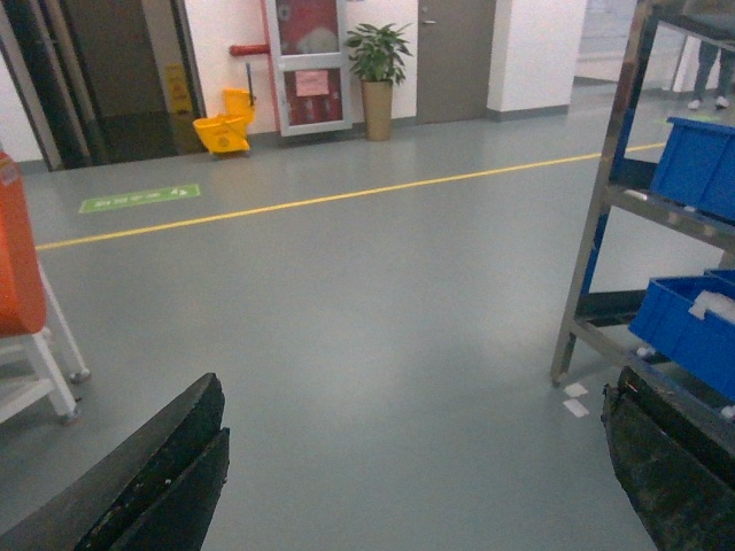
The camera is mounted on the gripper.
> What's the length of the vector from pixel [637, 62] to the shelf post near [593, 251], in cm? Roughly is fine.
47 cm
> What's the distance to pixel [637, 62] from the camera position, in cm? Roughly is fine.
102 cm
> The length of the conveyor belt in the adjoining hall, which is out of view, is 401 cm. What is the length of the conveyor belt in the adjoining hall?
401 cm.
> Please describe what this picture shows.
The picture shows an indoor space with a smooth grey floor, a metal rack holding blue bins on the right, an orange object on a white stand on the left, and a yellow mop bucket, a red and white cabinet and a potted plant along the far wall.
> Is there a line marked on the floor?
Yes, there is.
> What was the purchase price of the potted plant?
The photo cannot show that.
